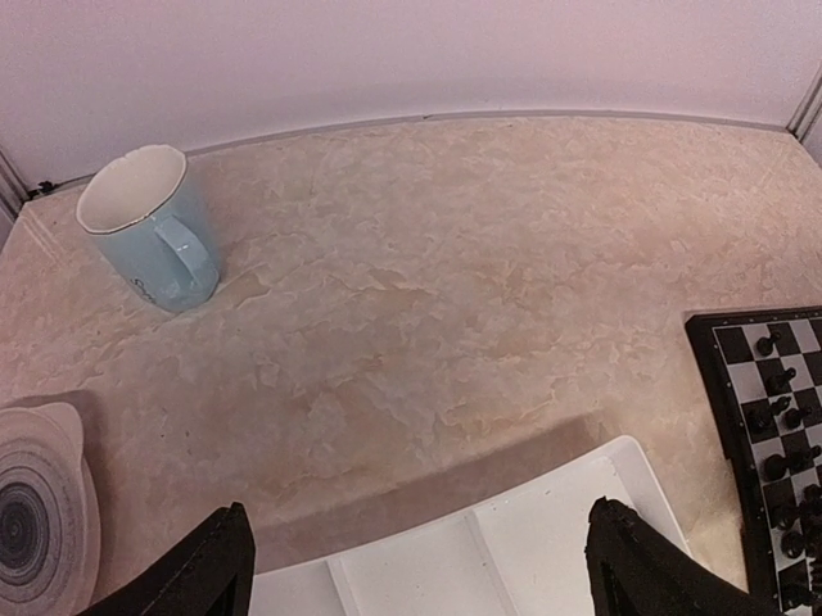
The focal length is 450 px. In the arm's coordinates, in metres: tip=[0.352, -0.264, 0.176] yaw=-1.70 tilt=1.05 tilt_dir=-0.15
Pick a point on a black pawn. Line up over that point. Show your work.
Black pawn: pixel (766, 345)
Where the gripper would land: (410, 560)
Offset right in the image ≈ 0.280 m
Offset up in the image ≈ 0.116 m
Image right, in the arm's axes = (cos(yaw), sin(yaw)) = (cos(-1.70), sin(-1.70)) = (-0.129, -0.992)
Image up, in the arm's axes = (-sin(yaw), cos(yaw)) = (0.992, -0.129)
Move = offset right × image right + offset up × image up = 0.280 × (-0.129, -0.992) + 0.116 × (0.992, -0.129) = (0.079, -0.293) m
New position = tip + move = (0.352, -0.264) + (0.079, -0.293) = (0.431, -0.557) m
Length of the move = √(0.079² + (-0.293)²) = 0.303 m
Lined up already (within 0.02 m)? 0.303 ≥ 0.02, so no
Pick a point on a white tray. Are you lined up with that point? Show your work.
White tray: pixel (504, 557)
Where the gripper would land: (410, 560)
Offset right in the image ≈ 0.055 m
Offset up in the image ≈ -0.001 m
Image right, in the arm's axes = (cos(yaw), sin(yaw)) = (cos(-1.70), sin(-1.70)) = (-0.129, -0.992)
Image up, in the arm's axes = (-sin(yaw), cos(yaw)) = (0.992, -0.129)
Move = offset right × image right + offset up × image up = 0.055 × (-0.129, -0.992) + (-0.001) × (0.992, -0.129) = (-0.008, -0.054) m
New position = tip + move = (0.352, -0.264) + (-0.008, -0.054) = (0.344, -0.318) m
Length of the move = √((-0.008)² + (-0.054)²) = 0.055 m
Lined up (within 0.02 m)? 0.055 ≥ 0.02, so no
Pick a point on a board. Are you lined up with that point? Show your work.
Board: pixel (735, 368)
Where the gripper would land: (410, 560)
Offset right in the image ≈ 0.244 m
Offset up in the image ≈ 0.102 m
Image right, in the arm's axes = (cos(yaw), sin(yaw)) = (cos(-1.70), sin(-1.70)) = (-0.129, -0.992)
Image up, in the arm's axes = (-sin(yaw), cos(yaw)) = (0.992, -0.129)
Move = offset right × image right + offset up × image up = 0.244 × (-0.129, -0.992) + 0.102 × (0.992, -0.129) = (0.070, -0.255) m
New position = tip + move = (0.352, -0.264) + (0.070, -0.255) = (0.422, -0.519) m
Length of the move = √(0.070² + (-0.255)²) = 0.264 m
Lined up (within 0.02 m)? 0.264 ≥ 0.02, so no
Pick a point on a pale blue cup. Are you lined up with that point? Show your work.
Pale blue cup: pixel (147, 180)
Where the gripper would land: (410, 560)
Offset right in the image ≈ -0.185 m
Offset up in the image ≈ 0.223 m
Image right, in the arm's axes = (cos(yaw), sin(yaw)) = (cos(-1.70), sin(-1.70)) = (-0.129, -0.992)
Image up, in the arm's axes = (-sin(yaw), cos(yaw)) = (0.992, -0.129)
Move = offset right × image right + offset up × image up = -0.185 × (-0.129, -0.992) + 0.223 × (0.992, -0.129) = (0.245, 0.155) m
New position = tip + move = (0.352, -0.264) + (0.245, 0.155) = (0.597, -0.109) m
Length of the move = √(0.245² + 0.155²) = 0.290 m
Lined up (within 0.02 m)? 0.290 ≥ 0.02, so no
